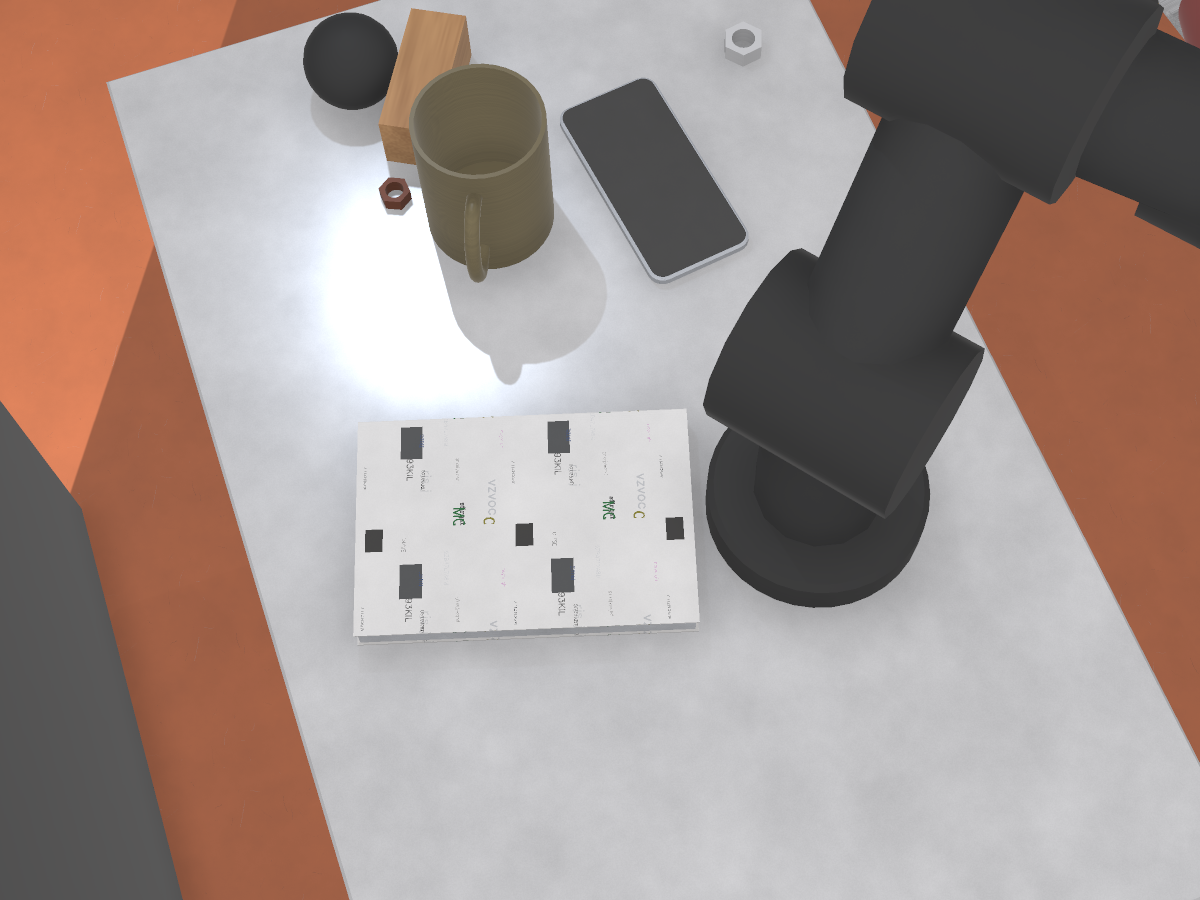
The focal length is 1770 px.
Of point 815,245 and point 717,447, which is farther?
point 815,245

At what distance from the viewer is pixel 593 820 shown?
1.052 metres

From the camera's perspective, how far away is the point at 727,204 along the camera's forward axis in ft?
3.989

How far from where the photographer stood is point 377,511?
111.7 centimetres

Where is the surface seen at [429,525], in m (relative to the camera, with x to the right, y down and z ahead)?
(-0.107, 0.047, 1.112)

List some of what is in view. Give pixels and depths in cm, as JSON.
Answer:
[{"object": "mug", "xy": [481, 140], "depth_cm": 121.5}]

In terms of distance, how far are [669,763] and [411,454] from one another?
0.255 meters

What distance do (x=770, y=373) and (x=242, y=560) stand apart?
102.2 centimetres

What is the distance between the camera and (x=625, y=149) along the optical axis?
1.236 meters

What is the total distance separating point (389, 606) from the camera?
3.578 ft

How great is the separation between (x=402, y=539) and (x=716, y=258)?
290 mm

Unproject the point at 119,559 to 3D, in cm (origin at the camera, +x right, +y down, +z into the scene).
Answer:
(-49.6, 11.3, 183.2)

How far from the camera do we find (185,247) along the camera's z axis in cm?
122.0

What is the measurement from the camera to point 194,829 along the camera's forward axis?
171.5 centimetres

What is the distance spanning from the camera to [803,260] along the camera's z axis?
3.123 feet

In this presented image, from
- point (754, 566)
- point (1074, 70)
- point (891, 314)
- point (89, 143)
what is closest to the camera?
point (1074, 70)

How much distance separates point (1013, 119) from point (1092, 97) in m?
0.037

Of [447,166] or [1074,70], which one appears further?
[447,166]
